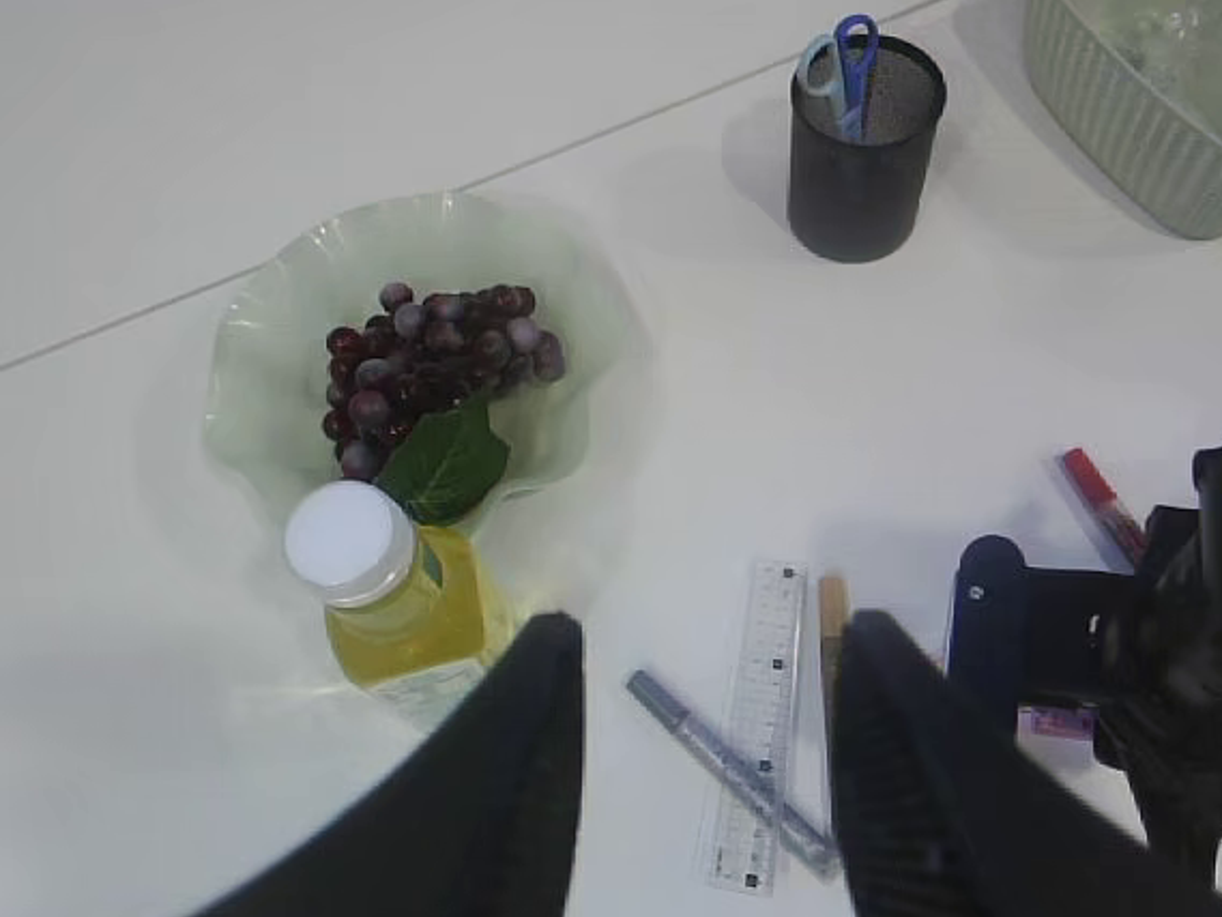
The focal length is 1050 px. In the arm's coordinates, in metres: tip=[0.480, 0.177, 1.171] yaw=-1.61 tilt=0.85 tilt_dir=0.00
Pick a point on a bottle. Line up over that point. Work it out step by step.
Bottle: at (389, 604)
Where the gripper would land: (740, 890)
Gap right in the image ≈ -0.120 m
Gap up in the image ≈ 0.082 m
Image right, in the arm's axes = (cos(yaw), sin(yaw)) = (cos(-1.61), sin(-1.61)) = (-0.039, -0.999)
Image up, in the arm's axes = (-sin(yaw), cos(yaw)) = (0.999, -0.039)
Move = gap right × image right + gap up × image up = -0.120 × (-0.039, -0.999) + 0.082 × (0.999, -0.039) = (0.087, 0.117) m
New position = tip + move = (0.480, 0.177) + (0.087, 0.117) = (0.567, 0.294) m
Distance to move = √(0.087² + 0.117²) = 0.146 m
Already lined up (within 0.02 m)? 0.146 ≥ 0.02, so no
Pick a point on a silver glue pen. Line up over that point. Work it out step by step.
Silver glue pen: at (720, 752)
Where the gripper would land: (740, 890)
Gap right in the image ≈ -0.008 m
Gap up in the image ≈ 0.059 m
Image right, in the arm's axes = (cos(yaw), sin(yaw)) = (cos(-1.61), sin(-1.61)) = (-0.039, -0.999)
Image up, in the arm's axes = (-sin(yaw), cos(yaw)) = (0.999, -0.039)
Move = gap right × image right + gap up × image up = -0.008 × (-0.039, -0.999) + 0.059 × (0.999, -0.039) = (0.059, 0.006) m
New position = tip + move = (0.480, 0.177) + (0.059, 0.006) = (0.539, 0.183) m
Distance to move = √(0.059² + 0.006²) = 0.059 m
Already lined up (within 0.02 m)? 0.059 ≥ 0.02, so no
